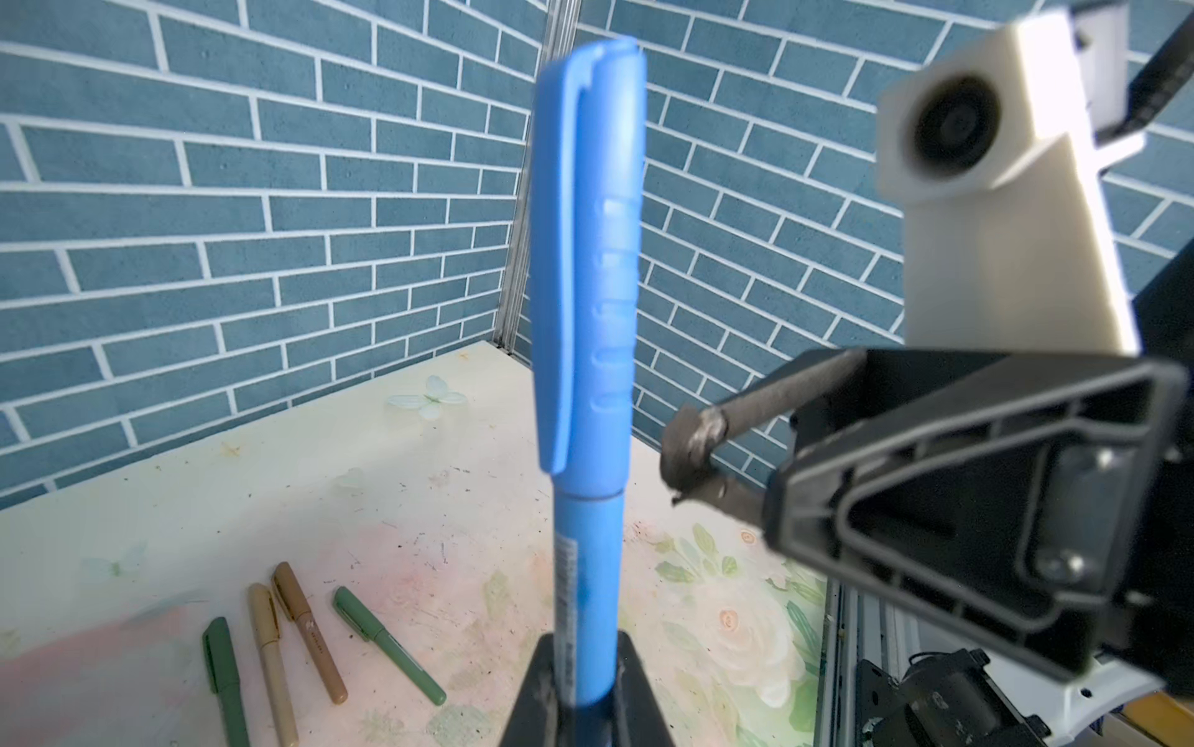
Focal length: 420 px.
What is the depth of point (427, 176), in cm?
57.5
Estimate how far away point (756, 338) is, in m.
0.65
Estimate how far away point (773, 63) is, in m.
0.52
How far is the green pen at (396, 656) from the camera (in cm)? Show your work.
True span: about 13.7 cm
Edge pixels: (335, 592), (442, 703)
Span in pixels = sqrt((442 - 335)^2 + (703 - 592)^2) = 154 px
Distance = focal length * true span / span in pixels = 420 * 13.7 / 154 = 37.4 cm
